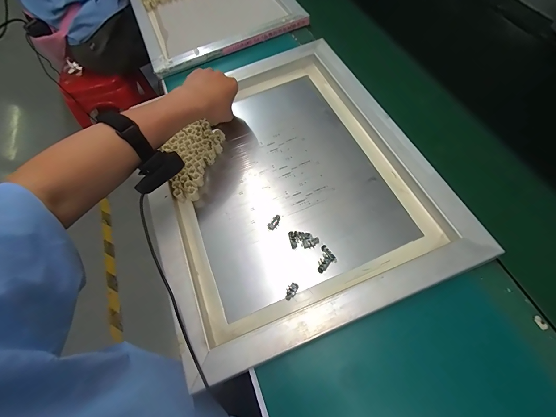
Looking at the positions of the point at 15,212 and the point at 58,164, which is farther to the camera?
the point at 58,164

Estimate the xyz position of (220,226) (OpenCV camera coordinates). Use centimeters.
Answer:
(-8.9, 2.8, 46.9)

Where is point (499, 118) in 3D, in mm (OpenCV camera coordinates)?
(505, -205, 683)

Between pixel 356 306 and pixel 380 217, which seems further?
pixel 380 217

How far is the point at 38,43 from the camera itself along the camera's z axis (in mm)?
1073

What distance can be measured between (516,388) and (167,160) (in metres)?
0.529

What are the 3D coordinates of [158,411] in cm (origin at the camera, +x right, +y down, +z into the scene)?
(-12.0, 20.5, 30.2)

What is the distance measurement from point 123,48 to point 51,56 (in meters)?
0.318

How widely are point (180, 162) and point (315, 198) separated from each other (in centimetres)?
20.9

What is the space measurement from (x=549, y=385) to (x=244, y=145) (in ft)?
1.737

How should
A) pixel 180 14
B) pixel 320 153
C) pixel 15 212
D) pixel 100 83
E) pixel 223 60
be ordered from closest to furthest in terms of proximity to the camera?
pixel 15 212 → pixel 320 153 → pixel 223 60 → pixel 180 14 → pixel 100 83

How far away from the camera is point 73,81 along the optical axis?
47.19 inches

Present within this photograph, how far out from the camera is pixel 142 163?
39.2 centimetres

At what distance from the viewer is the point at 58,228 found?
30.0cm

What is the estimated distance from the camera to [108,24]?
1.035 metres

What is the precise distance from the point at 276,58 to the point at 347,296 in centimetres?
48.8

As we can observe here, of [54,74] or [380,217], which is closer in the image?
[380,217]

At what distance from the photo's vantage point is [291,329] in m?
0.357

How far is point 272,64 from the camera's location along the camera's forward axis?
60.8 centimetres

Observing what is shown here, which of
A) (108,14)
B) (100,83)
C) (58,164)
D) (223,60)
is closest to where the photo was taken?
(58,164)

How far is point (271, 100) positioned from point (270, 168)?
174mm

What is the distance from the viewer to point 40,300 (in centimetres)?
25.8

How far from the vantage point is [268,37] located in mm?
683
